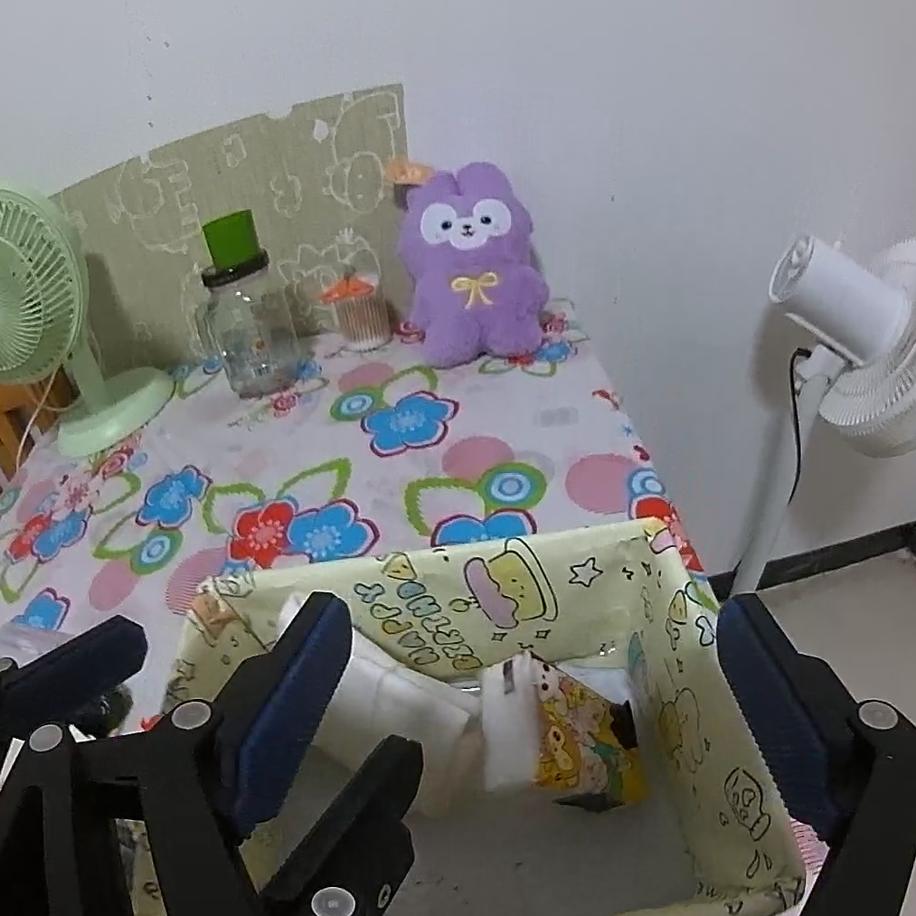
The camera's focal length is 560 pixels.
Planning a pinch grasp: is the purple plush at (464, 243) narrower than the 6 inches finger gap? (Y/N)
Answer:
Y
